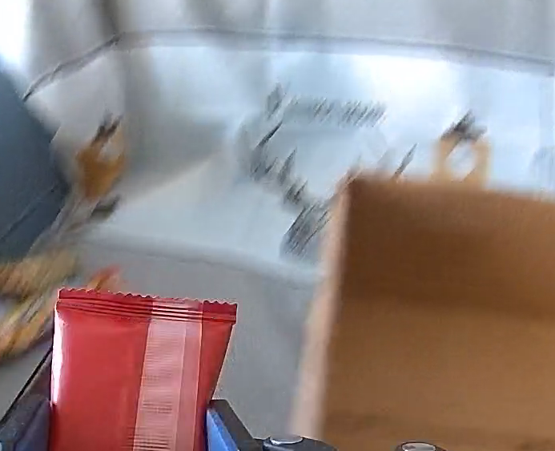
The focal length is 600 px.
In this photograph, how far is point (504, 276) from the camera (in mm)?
451

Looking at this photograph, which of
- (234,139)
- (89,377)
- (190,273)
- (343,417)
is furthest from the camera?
(234,139)

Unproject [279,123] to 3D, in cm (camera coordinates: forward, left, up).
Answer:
(66.8, -0.4, 11.3)

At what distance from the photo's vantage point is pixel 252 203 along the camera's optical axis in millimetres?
652

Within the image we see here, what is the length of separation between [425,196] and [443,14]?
0.296 metres

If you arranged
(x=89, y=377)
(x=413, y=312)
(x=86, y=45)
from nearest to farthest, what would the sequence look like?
1. (x=89, y=377)
2. (x=413, y=312)
3. (x=86, y=45)

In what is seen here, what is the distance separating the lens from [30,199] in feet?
1.848

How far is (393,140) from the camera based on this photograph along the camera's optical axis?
26.15 inches

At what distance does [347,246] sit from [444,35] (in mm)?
312

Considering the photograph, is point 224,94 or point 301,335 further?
point 224,94

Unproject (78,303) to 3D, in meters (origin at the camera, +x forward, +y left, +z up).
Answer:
(0.139, 0.048, -0.019)

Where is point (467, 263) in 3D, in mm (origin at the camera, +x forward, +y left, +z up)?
(451, -150, -27)

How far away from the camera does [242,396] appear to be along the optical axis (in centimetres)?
40.8

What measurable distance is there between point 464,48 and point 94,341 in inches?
23.53

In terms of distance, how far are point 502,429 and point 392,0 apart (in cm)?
45.9

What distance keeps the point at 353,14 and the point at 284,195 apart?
21.8 centimetres

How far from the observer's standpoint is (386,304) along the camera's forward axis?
0.468m

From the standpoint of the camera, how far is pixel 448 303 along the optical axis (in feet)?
1.542

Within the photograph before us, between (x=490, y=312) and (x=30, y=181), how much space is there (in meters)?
0.447

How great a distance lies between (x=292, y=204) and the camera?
25.97 inches

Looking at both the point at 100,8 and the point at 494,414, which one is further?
the point at 100,8

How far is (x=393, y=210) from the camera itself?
439 mm

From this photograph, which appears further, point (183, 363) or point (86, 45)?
point (86, 45)
